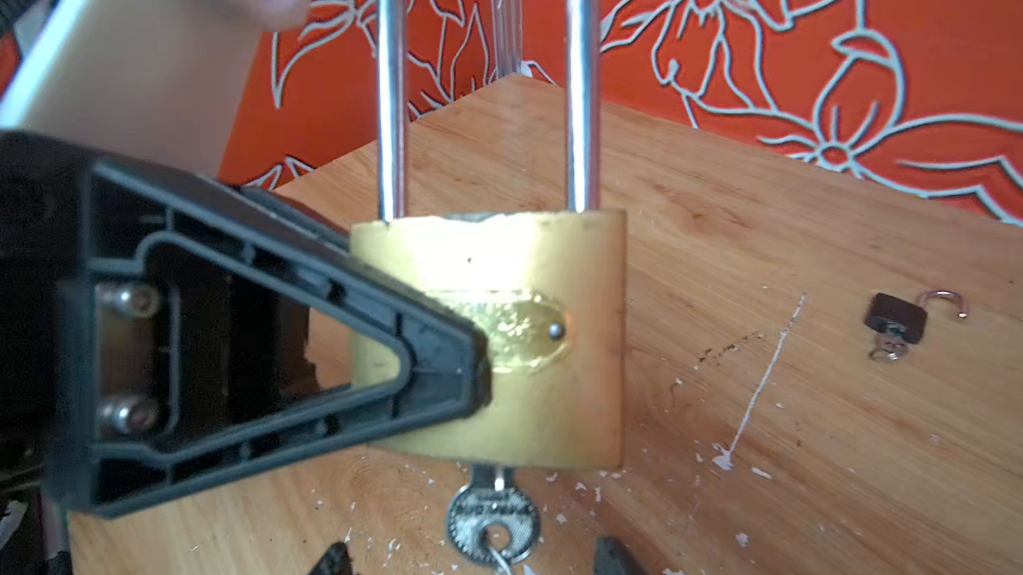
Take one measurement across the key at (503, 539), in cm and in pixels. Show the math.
True size ~ 2.0 cm
Opposite edges: (447, 536), (537, 541)
Size in the image = sqrt((537 - 447)**2 + (541 - 536)**2) = 90 px
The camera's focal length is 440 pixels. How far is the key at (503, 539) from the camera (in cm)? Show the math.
Depth = focal length * true size / size in the image = 440 * 2.0 / 90 = 9.8 cm
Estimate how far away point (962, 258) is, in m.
0.361
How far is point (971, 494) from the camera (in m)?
0.246
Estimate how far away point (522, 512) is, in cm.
9.4
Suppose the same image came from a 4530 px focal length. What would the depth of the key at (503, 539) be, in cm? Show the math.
Depth = focal length * true size / size in the image = 4530 * 2.0 / 90 = 100.7 cm
